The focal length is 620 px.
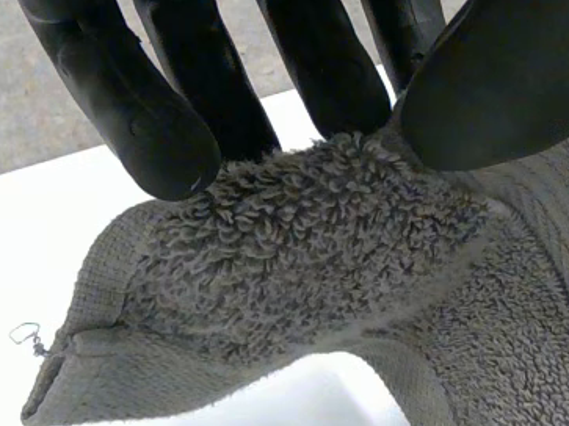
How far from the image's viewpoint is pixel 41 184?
569mm

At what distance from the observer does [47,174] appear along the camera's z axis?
0.589m

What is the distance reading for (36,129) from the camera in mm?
624

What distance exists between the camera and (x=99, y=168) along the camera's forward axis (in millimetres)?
571

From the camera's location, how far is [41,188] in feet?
1.823
